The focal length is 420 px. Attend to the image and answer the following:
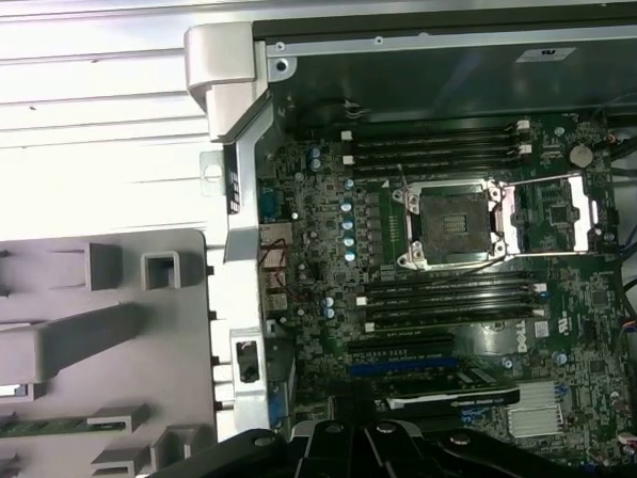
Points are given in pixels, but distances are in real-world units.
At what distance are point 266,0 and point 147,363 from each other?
341mm

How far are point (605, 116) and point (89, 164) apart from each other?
463mm

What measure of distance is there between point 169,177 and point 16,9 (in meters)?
0.208

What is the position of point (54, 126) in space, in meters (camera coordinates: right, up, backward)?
(-0.236, 0.101, -0.379)

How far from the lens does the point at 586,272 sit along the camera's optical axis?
35.7 centimetres

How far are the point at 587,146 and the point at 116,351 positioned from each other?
17.57 inches

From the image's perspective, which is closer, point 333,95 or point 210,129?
point 210,129

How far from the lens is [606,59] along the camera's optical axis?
26.0cm

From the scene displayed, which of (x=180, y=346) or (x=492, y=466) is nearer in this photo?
(x=492, y=466)

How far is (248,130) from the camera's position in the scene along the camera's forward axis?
0.735ft

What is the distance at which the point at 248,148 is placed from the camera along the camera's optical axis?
0.224 m

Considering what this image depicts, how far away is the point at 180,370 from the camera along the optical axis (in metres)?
0.367

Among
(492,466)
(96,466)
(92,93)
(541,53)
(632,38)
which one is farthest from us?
(92,93)

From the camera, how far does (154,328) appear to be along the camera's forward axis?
0.367 meters

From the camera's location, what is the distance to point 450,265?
1.167 feet

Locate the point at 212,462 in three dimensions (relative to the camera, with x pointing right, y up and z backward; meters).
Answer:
(-0.024, -0.051, -0.096)

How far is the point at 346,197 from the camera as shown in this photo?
35.8cm

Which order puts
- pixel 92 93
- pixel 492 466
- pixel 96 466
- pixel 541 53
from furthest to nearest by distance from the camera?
pixel 92 93
pixel 96 466
pixel 541 53
pixel 492 466

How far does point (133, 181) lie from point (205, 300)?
12.4 cm

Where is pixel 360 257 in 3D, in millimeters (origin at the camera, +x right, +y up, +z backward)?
(35, -16, -357)

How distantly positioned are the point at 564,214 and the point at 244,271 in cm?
29.6

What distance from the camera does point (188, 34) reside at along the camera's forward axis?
21.4cm

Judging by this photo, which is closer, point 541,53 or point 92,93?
point 541,53
